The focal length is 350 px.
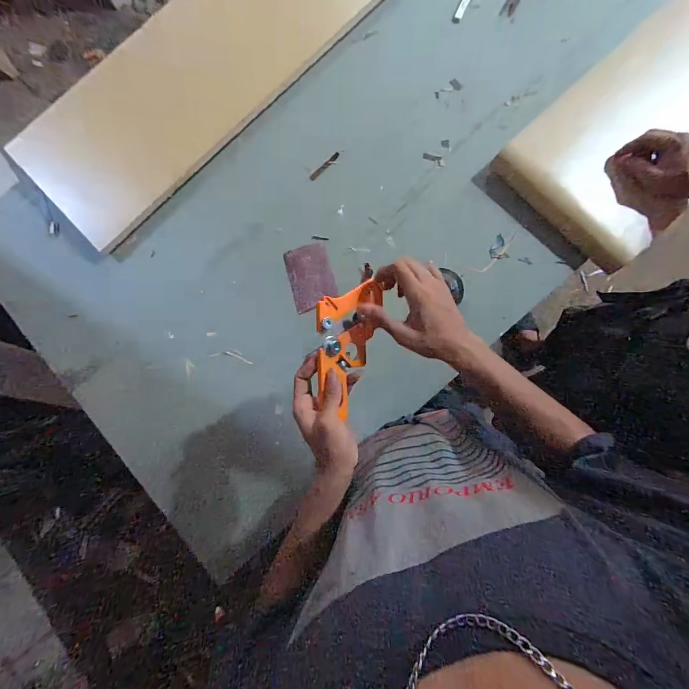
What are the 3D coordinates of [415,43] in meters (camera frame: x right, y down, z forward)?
(0.147, -0.623, 0.713)

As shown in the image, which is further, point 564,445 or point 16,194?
point 16,194

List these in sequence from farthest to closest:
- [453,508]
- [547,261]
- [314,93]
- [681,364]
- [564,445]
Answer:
[314,93], [547,261], [681,364], [564,445], [453,508]

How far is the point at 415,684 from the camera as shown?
187mm

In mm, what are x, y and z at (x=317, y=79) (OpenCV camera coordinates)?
(-56, -553, 720)

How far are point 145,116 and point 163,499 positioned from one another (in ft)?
2.646

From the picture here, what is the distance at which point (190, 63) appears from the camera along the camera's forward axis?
772mm

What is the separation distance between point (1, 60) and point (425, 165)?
2.371 m

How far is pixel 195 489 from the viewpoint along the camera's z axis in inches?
25.13

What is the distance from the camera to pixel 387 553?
0.928 ft

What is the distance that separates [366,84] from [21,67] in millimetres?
2170

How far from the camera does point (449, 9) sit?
0.717m

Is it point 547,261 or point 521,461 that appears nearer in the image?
point 521,461

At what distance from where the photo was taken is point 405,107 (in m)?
0.701

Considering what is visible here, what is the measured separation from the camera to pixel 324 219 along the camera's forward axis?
697 mm

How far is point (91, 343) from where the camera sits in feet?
2.290

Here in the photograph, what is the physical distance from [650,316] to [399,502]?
489mm

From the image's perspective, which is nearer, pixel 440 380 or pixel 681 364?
pixel 681 364

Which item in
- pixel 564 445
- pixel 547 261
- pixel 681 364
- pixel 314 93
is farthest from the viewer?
pixel 314 93

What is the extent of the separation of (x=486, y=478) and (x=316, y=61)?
851 mm

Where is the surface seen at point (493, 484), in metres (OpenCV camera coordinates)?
(0.140, 0.131, 0.324)

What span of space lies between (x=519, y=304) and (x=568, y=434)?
0.331 metres

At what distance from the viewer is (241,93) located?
0.875 meters
